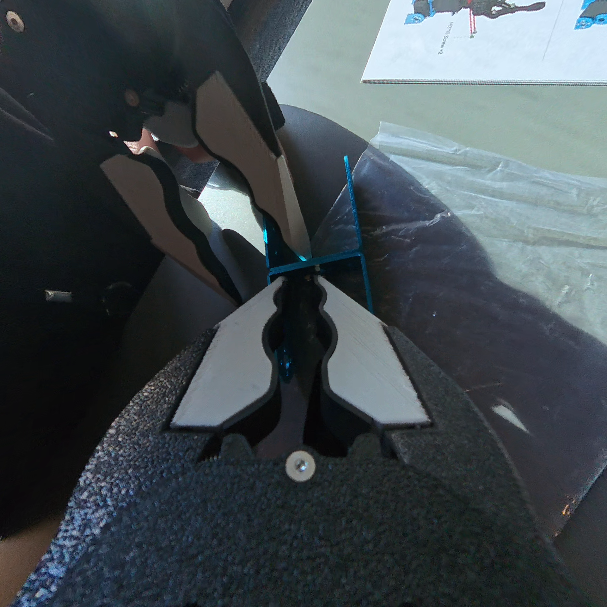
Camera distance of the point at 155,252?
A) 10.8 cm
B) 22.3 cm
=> B
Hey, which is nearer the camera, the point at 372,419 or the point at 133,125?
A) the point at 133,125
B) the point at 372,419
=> B
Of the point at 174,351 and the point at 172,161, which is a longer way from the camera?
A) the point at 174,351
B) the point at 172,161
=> B
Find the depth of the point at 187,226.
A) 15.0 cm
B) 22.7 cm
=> A
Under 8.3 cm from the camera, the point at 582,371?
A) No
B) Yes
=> A
